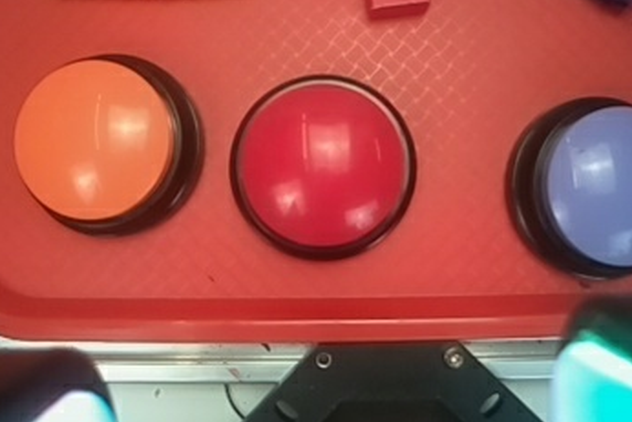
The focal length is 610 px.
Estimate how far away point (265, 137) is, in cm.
25.7
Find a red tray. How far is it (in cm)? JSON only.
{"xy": [335, 295], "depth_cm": 28.4}
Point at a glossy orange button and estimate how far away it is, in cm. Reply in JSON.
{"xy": [101, 141], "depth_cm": 25.7}
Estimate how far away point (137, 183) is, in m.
0.258
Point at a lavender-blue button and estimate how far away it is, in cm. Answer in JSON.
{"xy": [620, 183], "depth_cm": 25.8}
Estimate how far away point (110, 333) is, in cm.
26.9
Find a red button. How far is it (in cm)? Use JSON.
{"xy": [324, 161], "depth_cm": 25.6}
